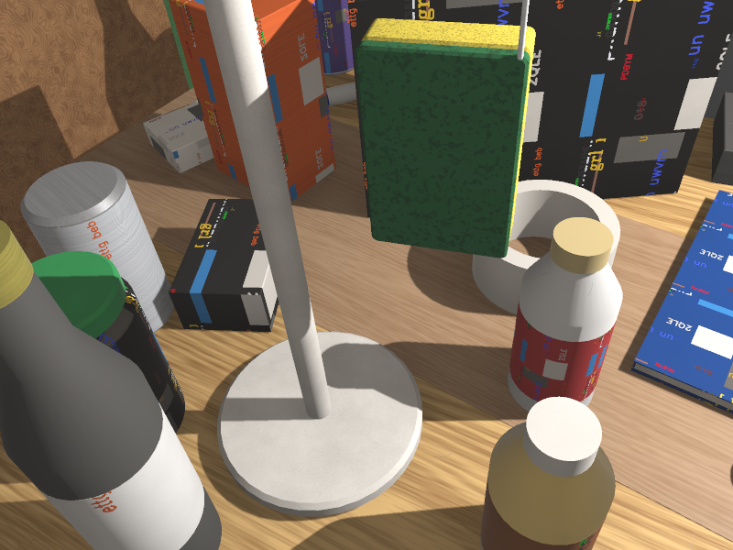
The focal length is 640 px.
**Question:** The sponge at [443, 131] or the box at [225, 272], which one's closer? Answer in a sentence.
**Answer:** The sponge is nearer.

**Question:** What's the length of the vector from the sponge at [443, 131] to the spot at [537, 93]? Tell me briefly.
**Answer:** roughly 27.4 cm

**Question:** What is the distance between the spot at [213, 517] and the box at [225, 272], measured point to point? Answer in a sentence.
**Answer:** The distance is about 17.2 cm.

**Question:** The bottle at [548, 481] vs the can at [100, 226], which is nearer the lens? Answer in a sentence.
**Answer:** Pretty sure it's the bottle.

